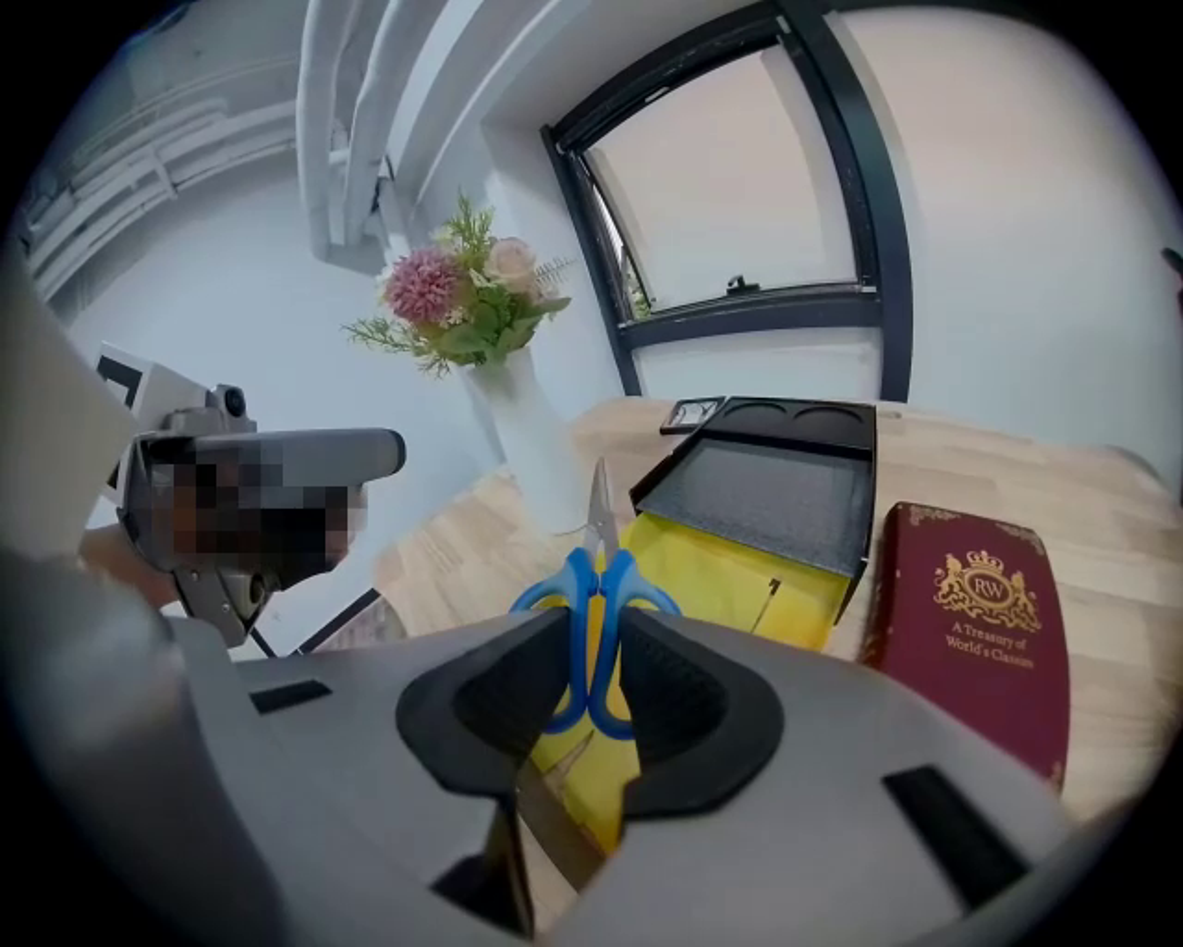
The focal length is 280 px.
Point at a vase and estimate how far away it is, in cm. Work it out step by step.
Position in the image: (536, 439)
Edge pixels: (505, 456), (566, 429)
Size in pixels = sqrt((566 - 505)^2 + (456 - 429)^2) = 67 px
True size: about 8.2 cm
Depth = focal length * true size / size in pixels = 280 * 8.2 / 67 = 34.3 cm
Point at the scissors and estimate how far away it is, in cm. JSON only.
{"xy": [621, 583], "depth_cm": 12.1}
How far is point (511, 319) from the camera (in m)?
0.23
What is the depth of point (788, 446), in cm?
26.8
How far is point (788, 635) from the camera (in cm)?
17.1
